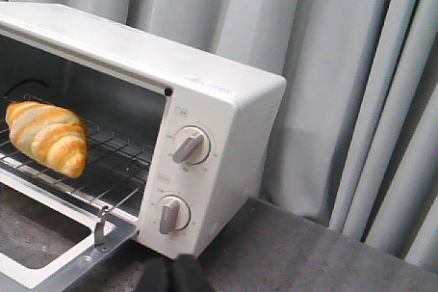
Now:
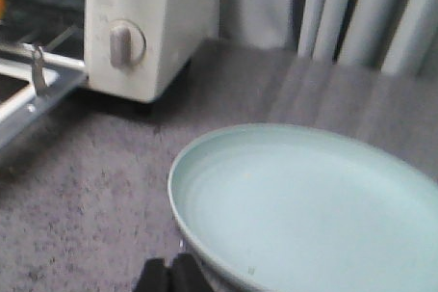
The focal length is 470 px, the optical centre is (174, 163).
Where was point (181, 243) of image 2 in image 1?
out of view
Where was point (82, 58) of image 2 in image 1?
[137, 215]
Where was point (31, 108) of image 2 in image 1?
[88, 258]
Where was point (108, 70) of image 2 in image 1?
[156, 232]
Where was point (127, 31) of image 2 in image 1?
[177, 206]
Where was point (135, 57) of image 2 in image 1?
[180, 227]
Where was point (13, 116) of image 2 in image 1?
[73, 263]
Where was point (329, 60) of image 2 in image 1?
[358, 237]
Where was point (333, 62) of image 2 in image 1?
[361, 240]
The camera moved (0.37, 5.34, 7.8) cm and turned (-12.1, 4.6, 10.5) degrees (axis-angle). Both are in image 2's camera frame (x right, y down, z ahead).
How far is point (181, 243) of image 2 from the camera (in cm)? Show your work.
Same point in image 1: out of view, so can't triangulate
Estimated depth ≈ 30.4 cm
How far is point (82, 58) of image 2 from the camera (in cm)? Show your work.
Same point in image 1: (137, 215)
Lens distortion: small
Corrected for the turn = (137, 215) rotated by (12.1, -4.6, -10.5) degrees = (100, 125)
Parallax in y = 125 - 58 = 67 px
Pixels from centre = 125 - 163 = -38 px
Depth = (focal length × move down - pixels from centre × move ahead) / parallax = (470 × 5.34 - (-38) × 7.8) / 67 = (2509.8 - (-296.4)) / 67 = 2806.2 / 67 = 41.9 cm
